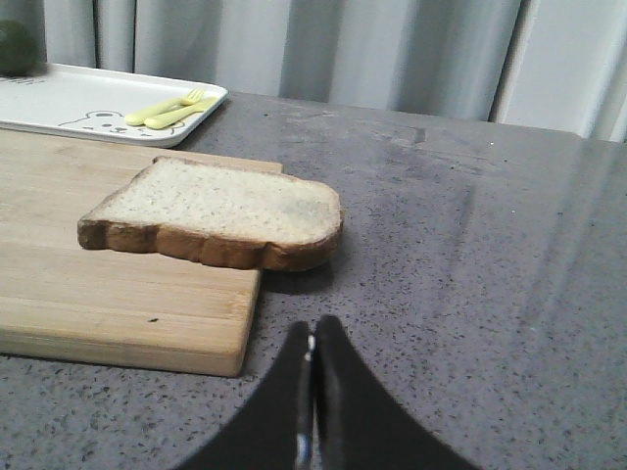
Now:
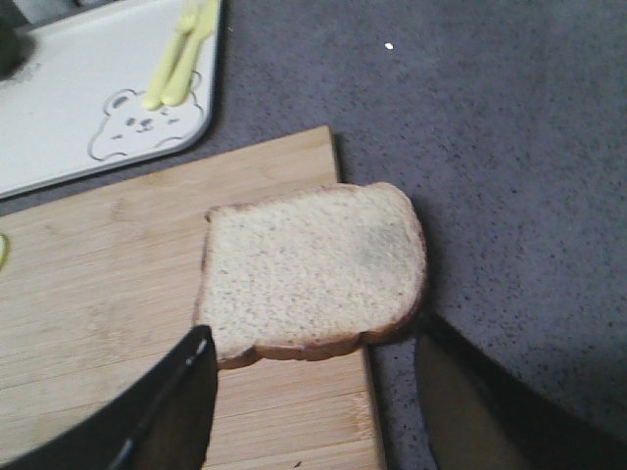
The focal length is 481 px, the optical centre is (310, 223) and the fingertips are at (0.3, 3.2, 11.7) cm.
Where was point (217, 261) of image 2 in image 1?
[151, 179]
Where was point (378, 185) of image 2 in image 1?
[315, 183]
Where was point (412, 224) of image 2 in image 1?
[336, 206]
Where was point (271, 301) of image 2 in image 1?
[190, 209]
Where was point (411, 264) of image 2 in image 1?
[326, 222]
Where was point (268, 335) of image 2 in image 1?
[177, 223]
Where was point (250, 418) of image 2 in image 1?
[119, 282]
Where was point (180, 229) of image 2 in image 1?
[120, 172]
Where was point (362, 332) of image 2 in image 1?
[269, 242]
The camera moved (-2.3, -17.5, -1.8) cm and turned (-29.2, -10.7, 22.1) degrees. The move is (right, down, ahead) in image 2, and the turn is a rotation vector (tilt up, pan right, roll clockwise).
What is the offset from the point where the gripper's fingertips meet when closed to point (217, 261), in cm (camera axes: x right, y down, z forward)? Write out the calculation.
Match in image 1: (151, 179)
Lens distortion: small
Corrected for the turn = (151, 179) rotated by (29.2, 10.7, -22.1) degrees = (172, -31)
Disparity in y = -31 − 261 = -292 px
Pixels from centre = -31 − 223 = -254 px
Depth = (focal length × move down − pixels from centre × move ahead) ÷ disparity = (481 × (-17.5) − (-254) × (-1.8)) ÷ (-292) = (-8417.5 − 457.2) ÷ (-292) = -8874.7 ÷ (-292) = 30.4 cm
Right of the camera = (x − centre x) × depth ÷ focal length = (217 − 310) × 30.4 ÷ 481 = -5.9 cm
Down from the camera = (y − centre y) × depth ÷ focal length = (261 − 223) × 30.4 ÷ 481 = 2.4 cm
From the fingertips = (right, down, depth) − fingertips = (-5.9, 2.4, 30.4) − (0.3, 3.2, 11.7) = (-6.2, -0.8, 18.7) cm
Between the fingers? no
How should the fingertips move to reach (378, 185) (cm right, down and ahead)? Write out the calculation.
Match in image 1: (315, 183)
Lens distortion: small
Corrected for the turn = (315, 183) rotated by (29.2, 10.7, -22.1) degrees = (342, -116)
Disparity in y = -116 − 185 = -301 px
Pixels from centre = -116 − 223 = -339 px
Depth = (focal length × move down − pixels from centre × move ahead) ÷ disparity = (481 × (-17.5) − (-339) × (-1.8)) ÷ (-301) = (-8417.5 − 610.2) ÷ (-301) = -9027.7 ÷ (-301) = 30.0 cm
Right of the camera = (x − centre x) × depth ÷ focal length = (378 − 310) × 30.0 ÷ 481 = 4.2 cm
Down from the camera = (y − centre y) × depth ÷ focal length = (185 − 223) × 30.0 ÷ 481 = -2.4 cm
From the fingertips = (right, down, depth) − fingertips = (4.2, -2.4, 30.0) − (0.3, 3.2, 11.7) = (3.9, -5.6, 18.3) cm
Between the fingers? no
